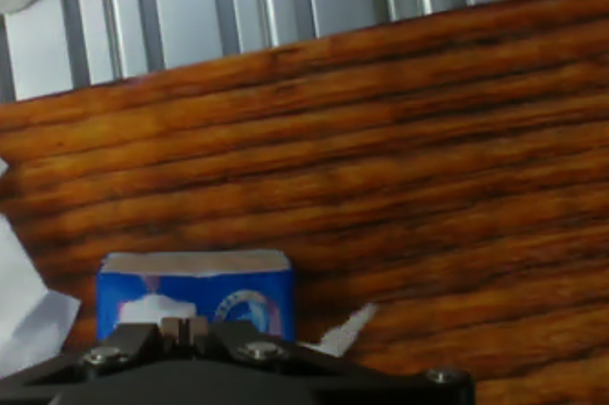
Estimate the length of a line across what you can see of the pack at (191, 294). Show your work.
True span ~ 9.1 cm
Endpoints: (95, 294), (292, 294)
Span in the image = 292 - 95 = 197 px
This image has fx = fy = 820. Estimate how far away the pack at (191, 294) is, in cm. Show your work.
Distance = focal length * true span / span in the image = 820 * 9.1 / 197 = 37.9 cm
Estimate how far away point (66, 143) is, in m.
0.425
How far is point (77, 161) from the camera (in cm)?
42.5
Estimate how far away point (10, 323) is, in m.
0.390
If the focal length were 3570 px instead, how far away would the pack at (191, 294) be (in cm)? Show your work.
Distance = focal length * true span / span in the image = 3570 * 9.1 / 197 = 164.9 cm
